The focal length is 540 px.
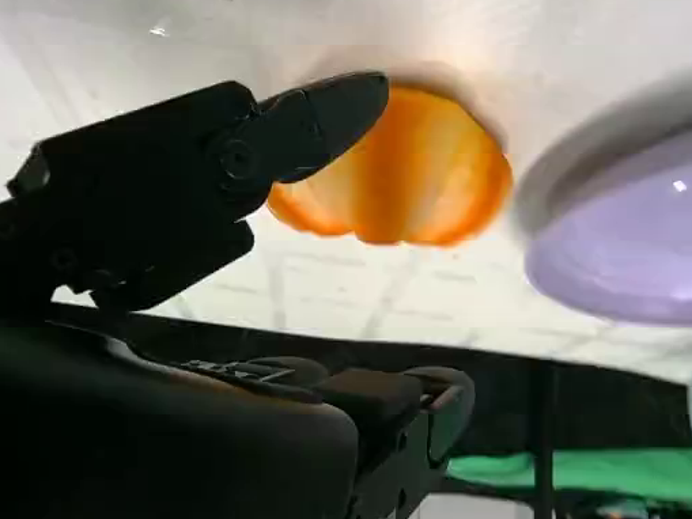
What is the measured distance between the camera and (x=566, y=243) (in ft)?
0.89

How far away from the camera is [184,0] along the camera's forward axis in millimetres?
176

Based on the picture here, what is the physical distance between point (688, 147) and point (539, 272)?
0.10m

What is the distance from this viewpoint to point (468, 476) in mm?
809

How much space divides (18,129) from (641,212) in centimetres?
29.5

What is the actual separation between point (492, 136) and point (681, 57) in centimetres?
7.1

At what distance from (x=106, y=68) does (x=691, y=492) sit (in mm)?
949

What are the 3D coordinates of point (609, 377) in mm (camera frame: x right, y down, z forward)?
(394, 176, 771)

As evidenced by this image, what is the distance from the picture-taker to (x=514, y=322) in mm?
441

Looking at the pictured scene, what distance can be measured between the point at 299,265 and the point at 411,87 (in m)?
0.21

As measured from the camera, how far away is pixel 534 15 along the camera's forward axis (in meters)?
0.16

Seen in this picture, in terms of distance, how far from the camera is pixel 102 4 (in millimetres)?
181

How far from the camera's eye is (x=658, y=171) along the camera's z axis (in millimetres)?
188

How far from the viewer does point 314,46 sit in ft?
0.61

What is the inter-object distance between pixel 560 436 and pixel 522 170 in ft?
2.10

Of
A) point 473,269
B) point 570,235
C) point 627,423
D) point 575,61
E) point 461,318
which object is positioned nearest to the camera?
point 575,61

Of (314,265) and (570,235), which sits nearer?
(570,235)

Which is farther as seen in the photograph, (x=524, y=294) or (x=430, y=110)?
(x=524, y=294)

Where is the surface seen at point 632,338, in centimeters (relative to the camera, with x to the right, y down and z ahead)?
(24.5, 6.8, 44.1)

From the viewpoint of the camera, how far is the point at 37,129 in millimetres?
253

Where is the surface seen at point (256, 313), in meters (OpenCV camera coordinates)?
(-0.088, 0.054, 0.529)

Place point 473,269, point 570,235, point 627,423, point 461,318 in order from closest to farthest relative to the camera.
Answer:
point 570,235, point 473,269, point 461,318, point 627,423

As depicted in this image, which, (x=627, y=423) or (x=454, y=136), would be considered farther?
(x=627, y=423)
